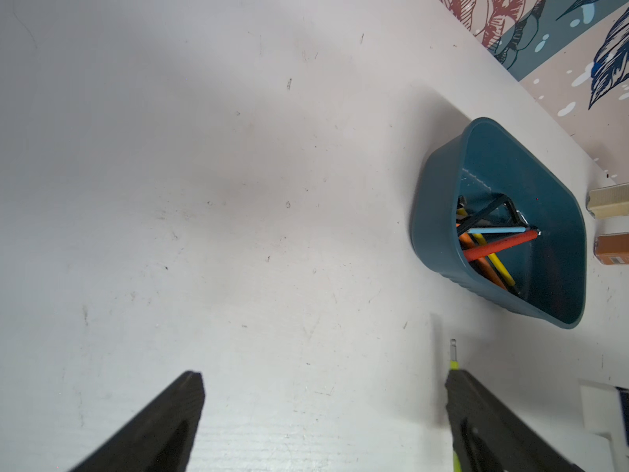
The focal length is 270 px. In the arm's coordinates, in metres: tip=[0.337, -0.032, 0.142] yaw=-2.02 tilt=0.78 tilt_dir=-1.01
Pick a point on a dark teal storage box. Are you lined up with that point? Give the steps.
Dark teal storage box: at (484, 164)
Going straight down, the gripper lands at: (248, 325)
Offset right in the image ≈ 0.264 m
Offset up in the image ≈ 0.162 m
Image right, in the arm's axes = (cos(yaw), sin(yaw)) = (cos(-2.02), sin(-2.02)) = (-0.434, -0.901)
Image up, in the arm's axes = (-sin(yaw), cos(yaw)) = (0.901, -0.434)
Move = offset right × image right + offset up × image up = 0.264 × (-0.434, -0.901) + 0.162 × (0.901, -0.434) = (0.031, -0.308) m
Goal = tip + move = (0.337, -0.032) + (0.031, -0.308) = (0.368, -0.340) m
Distance to move = √(0.031² + (-0.308)²) = 0.310 m
Lined up (within 0.02 m)? 0.310 ≥ 0.02, so no
